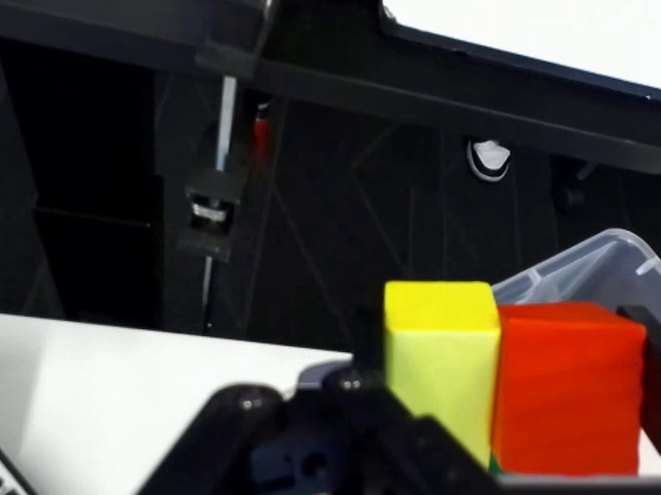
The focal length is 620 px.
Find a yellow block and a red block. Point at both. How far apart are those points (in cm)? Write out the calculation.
Yellow block: at (440, 312), depth ≈ 14.7 cm
Red block: at (568, 382), depth ≈ 14.3 cm
Offset in the image plane ≈ 3.3 cm
Depth offset = 14.7 - 14.3 = 0.4 cm
Total distance = sqrt(offset in the image plane^2 + depth offset^2) = sqrt(3.3^2 + 0.4^2) = 3.3 cm
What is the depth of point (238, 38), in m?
0.207
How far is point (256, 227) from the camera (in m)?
1.139
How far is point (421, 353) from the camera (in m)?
0.140
